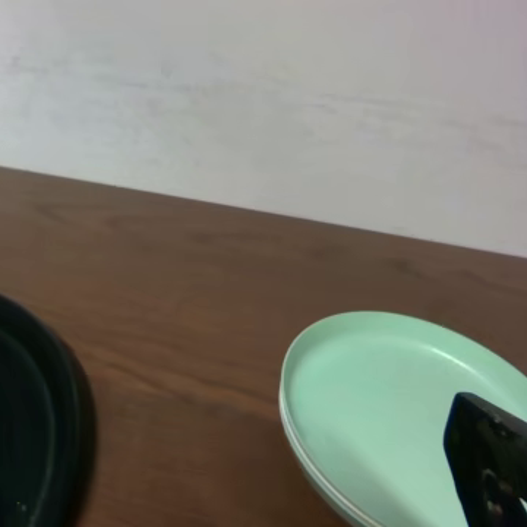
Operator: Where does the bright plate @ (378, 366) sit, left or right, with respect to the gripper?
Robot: right
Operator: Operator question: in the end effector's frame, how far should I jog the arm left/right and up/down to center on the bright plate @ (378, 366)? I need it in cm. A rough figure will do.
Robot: 13 to the right, then 15 down
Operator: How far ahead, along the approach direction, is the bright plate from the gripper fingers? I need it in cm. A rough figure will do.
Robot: 22
